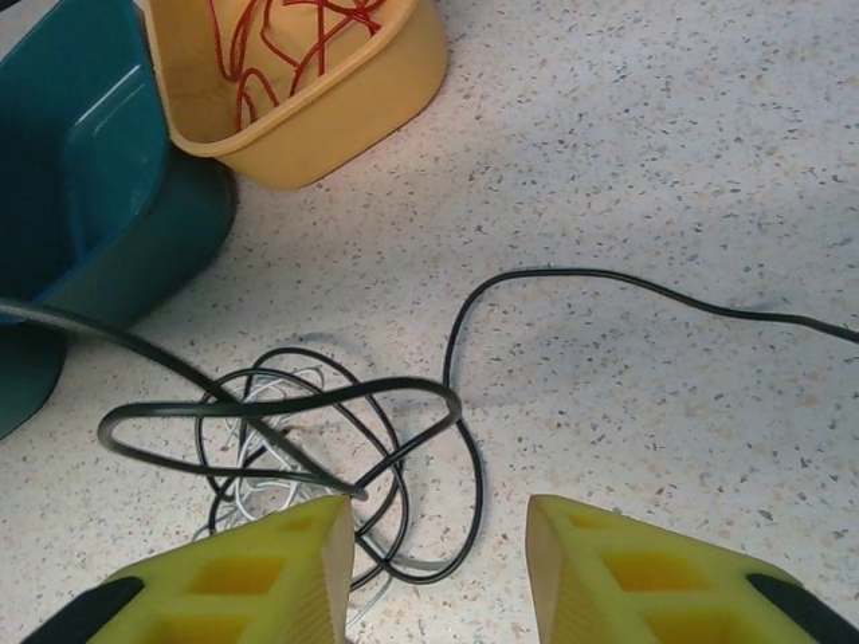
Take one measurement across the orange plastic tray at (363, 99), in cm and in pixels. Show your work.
Actual size ≈ 15.4 cm
Edges: (161, 94), (436, 94)
Size in the image = 436 - 161 = 275 px
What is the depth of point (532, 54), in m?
0.282
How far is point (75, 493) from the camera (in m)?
0.324
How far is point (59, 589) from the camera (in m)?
0.306
